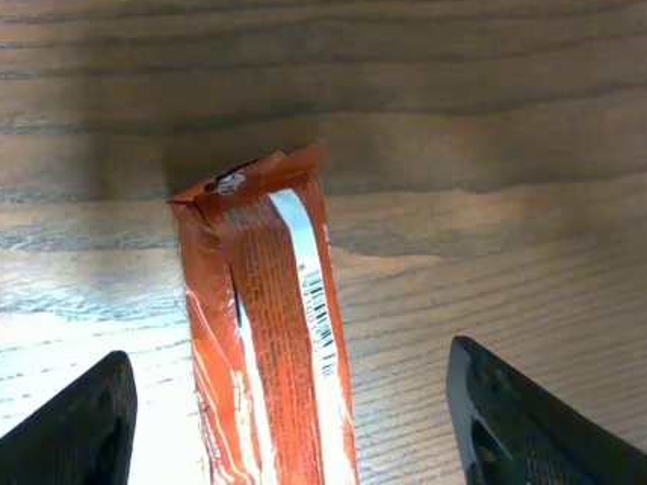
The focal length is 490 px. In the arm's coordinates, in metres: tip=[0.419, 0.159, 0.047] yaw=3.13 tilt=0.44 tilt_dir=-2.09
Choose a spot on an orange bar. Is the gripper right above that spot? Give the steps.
Orange bar: at (254, 349)
Where the gripper would land: (253, 345)
Gap right in the image: about 0.000 m
Gap up in the image: about -0.001 m
Image right, in the arm's axes = (cos(yaw), sin(yaw)) = (cos(3.13), sin(3.13)) = (-1.000, 0.012)
Image up, in the arm's axes = (-sin(yaw), cos(yaw)) = (-0.012, -1.000)
Move = gap right * image right + gap up * image up = 0.000 * (-1.000, 0.012) + (-0.001) * (-0.012, -1.000) = (0.000, 0.001) m
Target = tip + move = (0.419, 0.159) + (0.000, 0.001) = (0.419, 0.160) m
Distance to move = sqrt(0.000^2 + 0.001^2) = 0.001 m
Lined up (within 0.02 m)? 0.001 < 0.02, so yes
